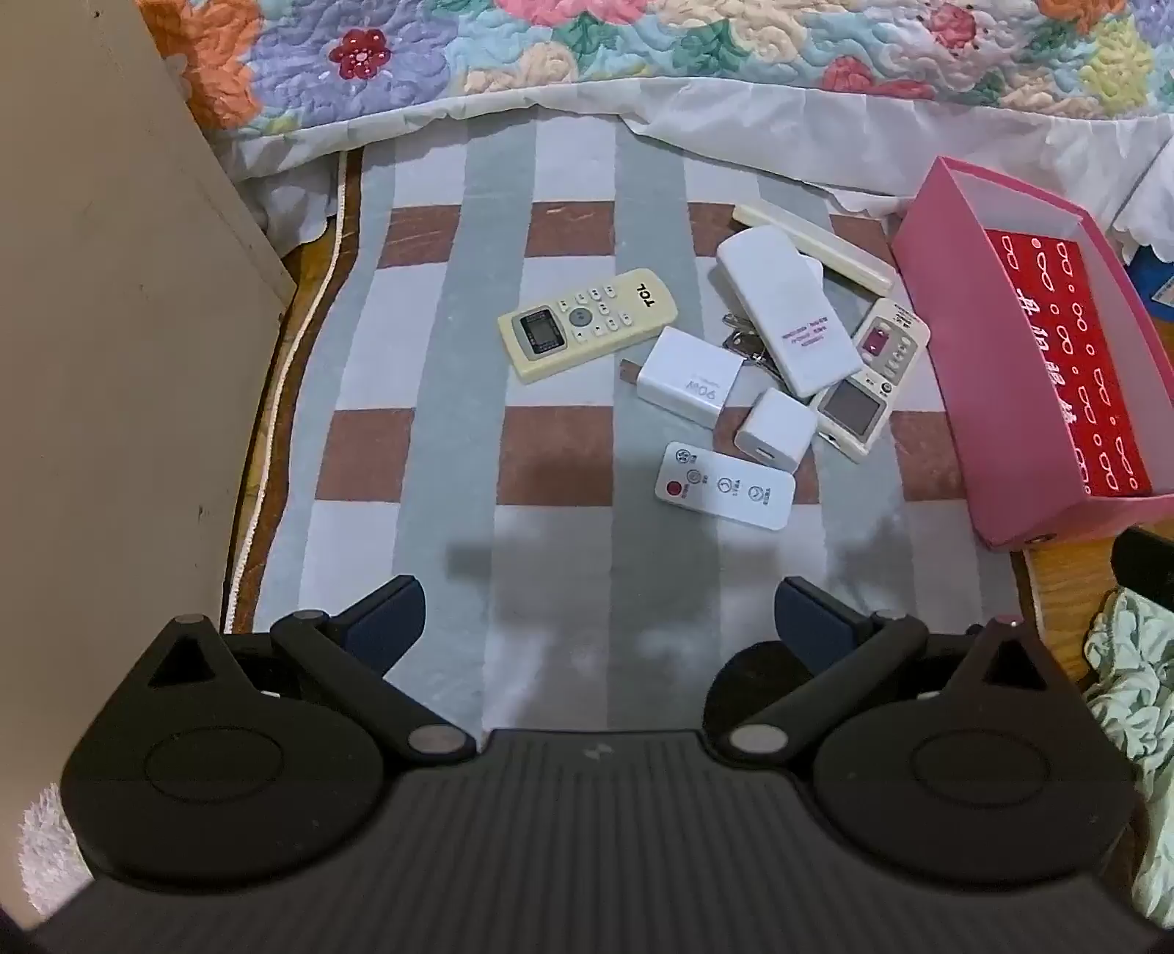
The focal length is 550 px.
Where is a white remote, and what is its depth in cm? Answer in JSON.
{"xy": [695, 478], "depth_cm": 32.9}
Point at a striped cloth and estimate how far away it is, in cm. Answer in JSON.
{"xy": [585, 604], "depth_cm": 30.7}
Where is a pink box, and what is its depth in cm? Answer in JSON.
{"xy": [1025, 488], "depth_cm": 25.8}
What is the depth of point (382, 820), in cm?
4.5
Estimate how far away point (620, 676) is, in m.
0.291
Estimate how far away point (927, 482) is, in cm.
32.7
